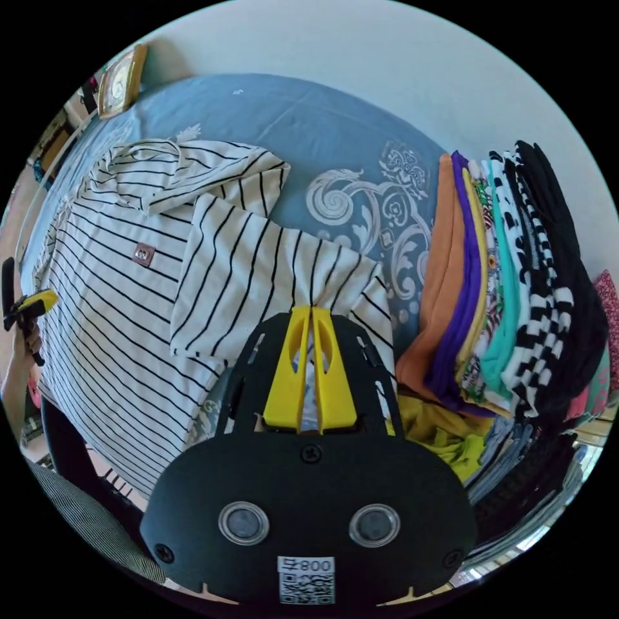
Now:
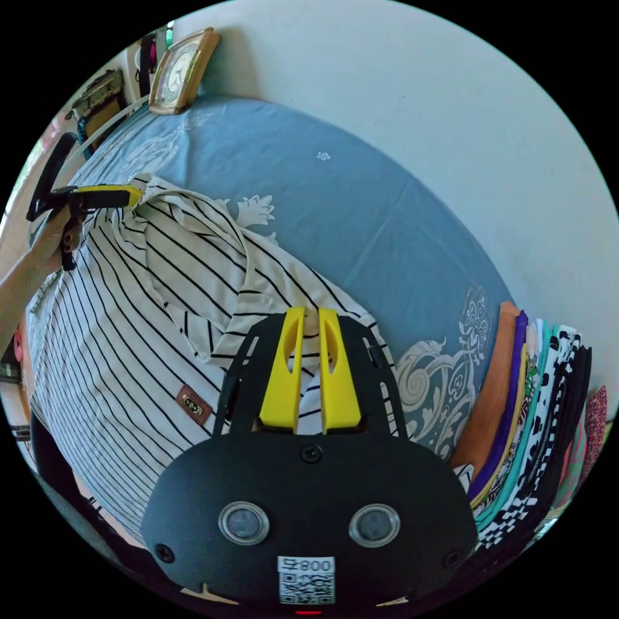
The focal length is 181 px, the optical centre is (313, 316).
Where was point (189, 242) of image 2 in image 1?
[144, 166]
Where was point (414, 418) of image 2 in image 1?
[343, 233]
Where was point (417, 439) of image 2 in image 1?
[359, 259]
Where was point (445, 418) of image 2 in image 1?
[390, 242]
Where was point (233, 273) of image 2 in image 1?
[172, 167]
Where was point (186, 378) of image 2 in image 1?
[140, 239]
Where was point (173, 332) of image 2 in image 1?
[135, 215]
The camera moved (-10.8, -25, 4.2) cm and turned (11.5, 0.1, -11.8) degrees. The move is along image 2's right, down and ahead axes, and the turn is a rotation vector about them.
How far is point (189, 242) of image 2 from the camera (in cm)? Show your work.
Same point in image 1: (144, 166)
Lens distortion: too large to triangulate
Depth by eye ≈ 24.7 cm
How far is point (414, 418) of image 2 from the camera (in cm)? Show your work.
Same point in image 1: (343, 233)
Lens distortion: too large to triangulate
Depth by eye ≈ 26.8 cm
